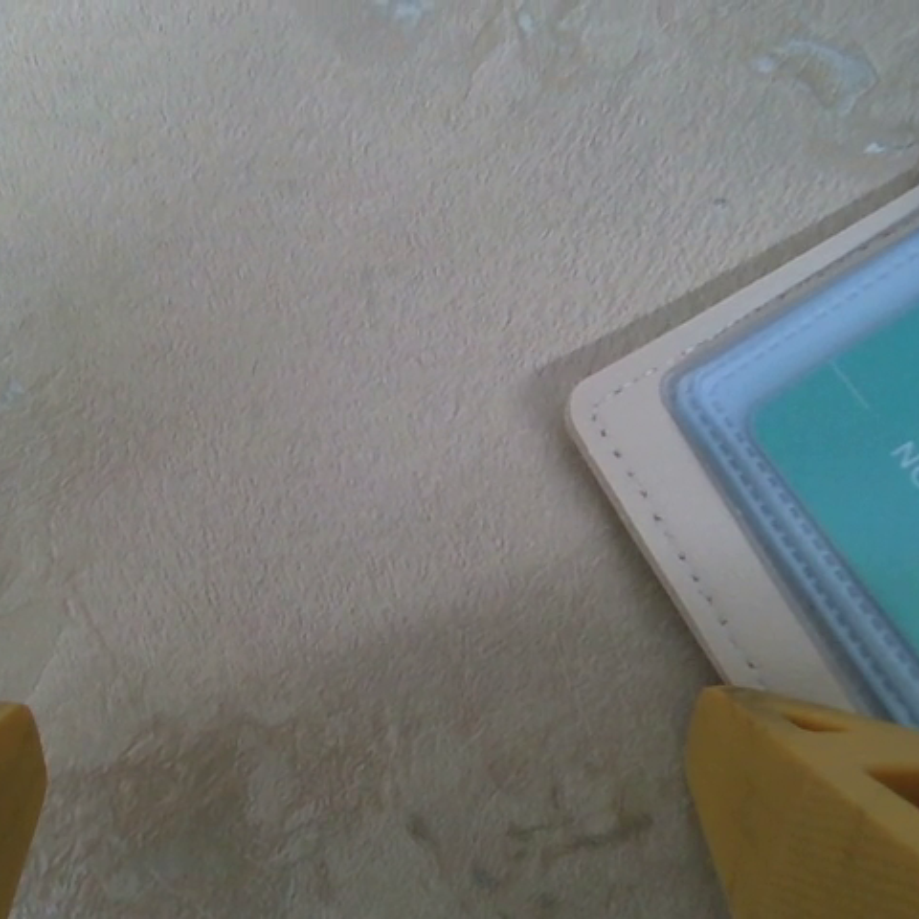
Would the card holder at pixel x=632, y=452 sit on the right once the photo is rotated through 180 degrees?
No.
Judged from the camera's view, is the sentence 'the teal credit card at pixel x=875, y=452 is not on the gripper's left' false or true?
True.
